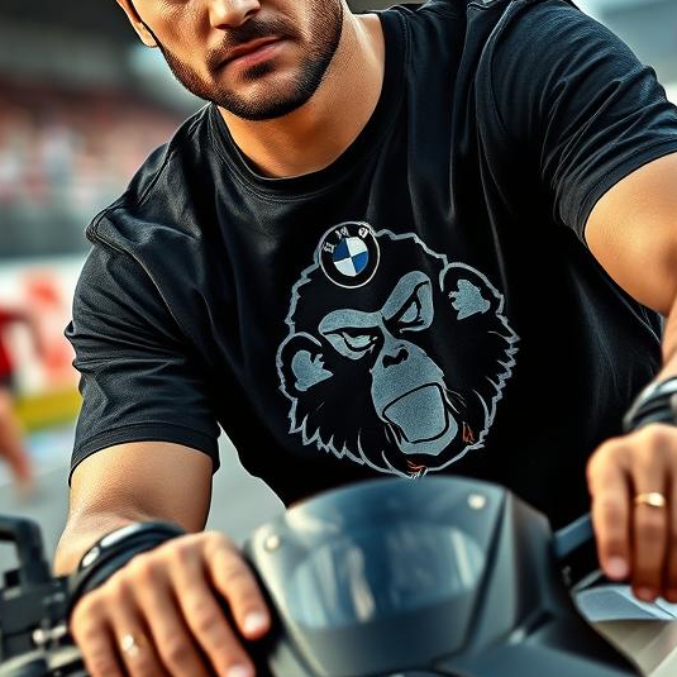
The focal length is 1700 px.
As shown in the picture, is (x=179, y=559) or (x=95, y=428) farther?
(x=95, y=428)

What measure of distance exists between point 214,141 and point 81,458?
622mm

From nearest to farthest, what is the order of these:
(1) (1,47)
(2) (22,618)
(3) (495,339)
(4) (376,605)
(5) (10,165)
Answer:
1. (4) (376,605)
2. (2) (22,618)
3. (3) (495,339)
4. (5) (10,165)
5. (1) (1,47)

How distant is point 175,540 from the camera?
159 cm

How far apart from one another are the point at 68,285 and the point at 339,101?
18.0 metres

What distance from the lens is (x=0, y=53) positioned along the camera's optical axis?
119 ft

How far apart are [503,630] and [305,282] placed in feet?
3.83

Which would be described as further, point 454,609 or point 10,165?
point 10,165

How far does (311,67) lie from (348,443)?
0.56 meters

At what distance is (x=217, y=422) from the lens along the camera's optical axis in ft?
8.44

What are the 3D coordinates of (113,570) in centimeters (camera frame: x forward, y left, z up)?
(166, 22, -22)

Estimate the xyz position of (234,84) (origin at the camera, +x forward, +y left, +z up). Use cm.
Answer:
(251, 15, 38)

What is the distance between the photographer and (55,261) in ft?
65.7

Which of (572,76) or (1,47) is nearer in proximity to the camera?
(572,76)

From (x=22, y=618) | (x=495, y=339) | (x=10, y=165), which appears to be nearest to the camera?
(x=22, y=618)

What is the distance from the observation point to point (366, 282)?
250 centimetres

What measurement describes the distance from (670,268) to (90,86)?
3749 centimetres

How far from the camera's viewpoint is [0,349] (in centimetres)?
1381

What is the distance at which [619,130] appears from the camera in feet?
7.95

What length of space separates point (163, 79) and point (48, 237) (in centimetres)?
2542

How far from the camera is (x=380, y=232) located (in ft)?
8.32

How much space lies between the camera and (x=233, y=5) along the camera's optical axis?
2447mm

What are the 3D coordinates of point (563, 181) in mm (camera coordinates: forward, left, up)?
(2462, -328, 229)
